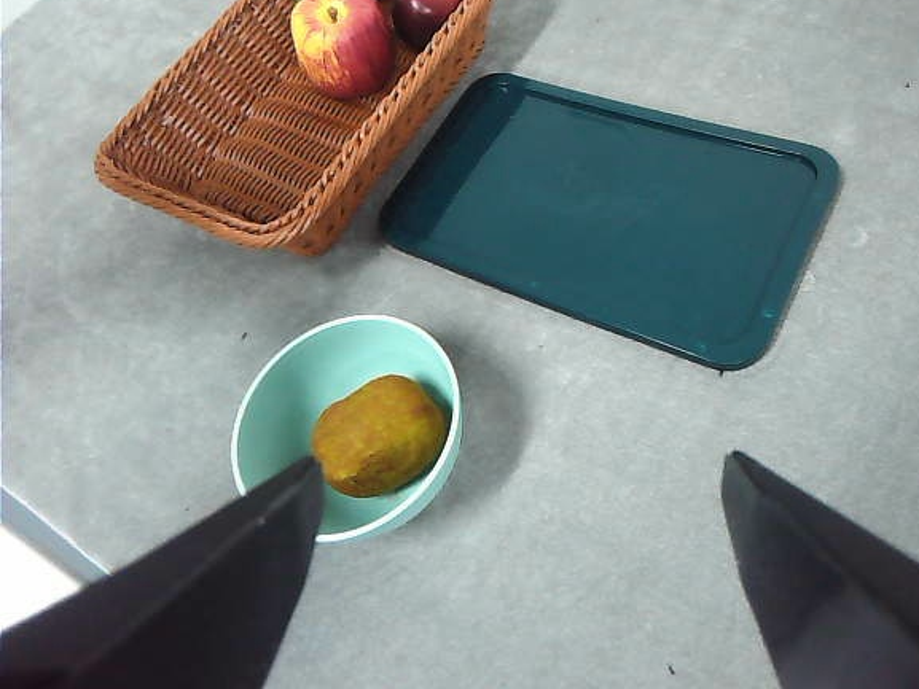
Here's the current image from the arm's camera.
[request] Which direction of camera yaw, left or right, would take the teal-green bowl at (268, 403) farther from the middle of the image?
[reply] right
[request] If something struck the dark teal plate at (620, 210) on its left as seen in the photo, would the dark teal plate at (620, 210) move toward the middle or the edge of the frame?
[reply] the edge
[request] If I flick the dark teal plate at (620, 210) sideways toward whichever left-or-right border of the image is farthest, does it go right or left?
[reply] left
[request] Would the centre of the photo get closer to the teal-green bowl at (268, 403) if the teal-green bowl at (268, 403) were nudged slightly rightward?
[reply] yes
